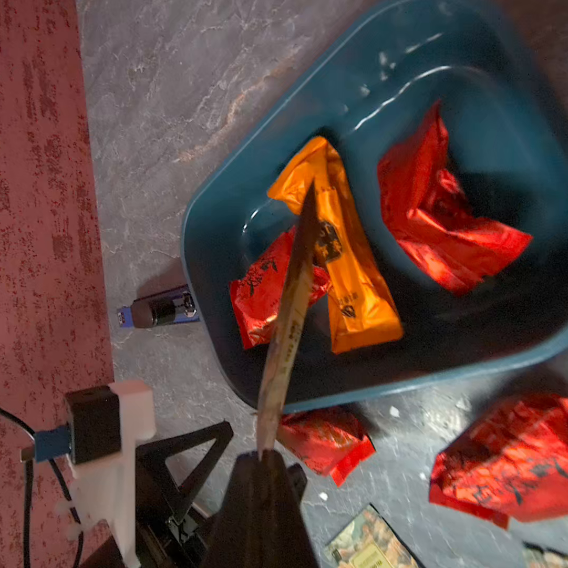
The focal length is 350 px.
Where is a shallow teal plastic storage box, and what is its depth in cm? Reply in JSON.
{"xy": [565, 143], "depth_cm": 12.6}
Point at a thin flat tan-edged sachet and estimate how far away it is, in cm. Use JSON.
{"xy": [380, 561], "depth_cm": 28.3}
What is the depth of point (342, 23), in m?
0.241
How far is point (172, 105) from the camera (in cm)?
38.0
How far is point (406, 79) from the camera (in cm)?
21.1
